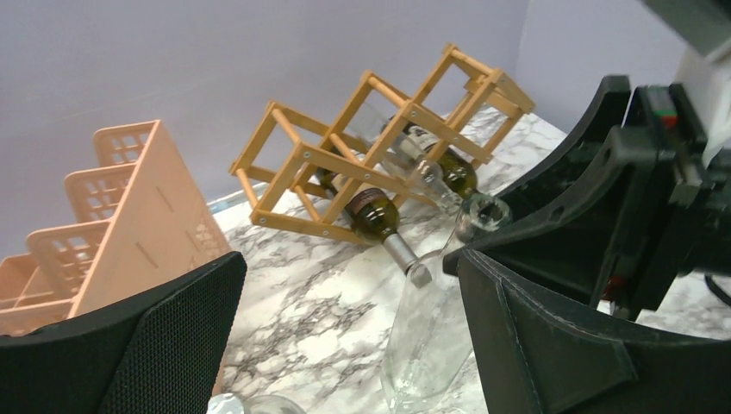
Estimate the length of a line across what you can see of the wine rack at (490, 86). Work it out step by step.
True size ≈ 46.0 cm
Edges: (246, 194), (533, 102)
Size in the image = √((533 − 246)² + (194 − 102)²) = 301 px
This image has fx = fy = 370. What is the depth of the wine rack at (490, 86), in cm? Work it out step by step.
Distance = focal length × true size / size in the image = 370 × 46.0 / 301 = 56.5 cm
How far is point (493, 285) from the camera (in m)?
0.112
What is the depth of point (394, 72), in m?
0.752
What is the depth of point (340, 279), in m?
0.588
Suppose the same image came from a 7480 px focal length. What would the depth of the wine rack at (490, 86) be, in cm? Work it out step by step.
Distance = focal length × true size / size in the image = 7480 × 46.0 / 301 = 1143.1 cm
